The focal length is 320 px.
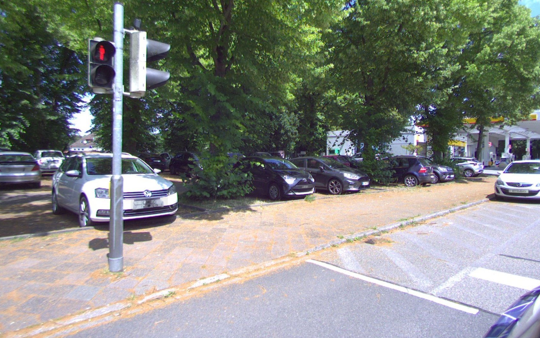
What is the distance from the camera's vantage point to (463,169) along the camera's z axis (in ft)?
80.3

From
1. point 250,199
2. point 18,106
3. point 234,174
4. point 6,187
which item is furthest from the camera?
point 18,106

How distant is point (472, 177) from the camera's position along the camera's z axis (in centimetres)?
2091

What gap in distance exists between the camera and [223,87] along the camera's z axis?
28.7 feet

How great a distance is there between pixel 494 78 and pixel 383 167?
820 centimetres

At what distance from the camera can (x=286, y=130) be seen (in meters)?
46.9

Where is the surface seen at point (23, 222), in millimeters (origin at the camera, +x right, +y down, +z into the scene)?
(-5229, 1097, 6595)

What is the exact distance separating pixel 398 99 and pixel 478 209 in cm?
550

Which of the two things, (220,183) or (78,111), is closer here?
(220,183)

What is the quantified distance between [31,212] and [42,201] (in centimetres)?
173

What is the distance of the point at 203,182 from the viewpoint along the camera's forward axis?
321 inches

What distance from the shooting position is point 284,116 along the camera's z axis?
46.2 metres

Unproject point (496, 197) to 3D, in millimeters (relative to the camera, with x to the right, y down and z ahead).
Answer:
(8752, 1054, 12755)

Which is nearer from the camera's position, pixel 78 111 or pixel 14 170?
pixel 14 170

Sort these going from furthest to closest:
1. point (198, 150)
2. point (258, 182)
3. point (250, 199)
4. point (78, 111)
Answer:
point (78, 111) → point (258, 182) → point (250, 199) → point (198, 150)

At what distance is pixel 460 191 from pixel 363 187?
4845mm

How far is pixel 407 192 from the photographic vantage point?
41.8ft

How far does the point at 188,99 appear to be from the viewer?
7422mm

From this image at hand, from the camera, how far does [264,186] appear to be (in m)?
10.9

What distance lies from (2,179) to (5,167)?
426 millimetres

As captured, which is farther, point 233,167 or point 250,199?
point 250,199

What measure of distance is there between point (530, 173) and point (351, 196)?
6702 mm

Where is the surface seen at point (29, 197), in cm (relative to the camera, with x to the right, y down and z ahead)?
(-791, 90, 1020)
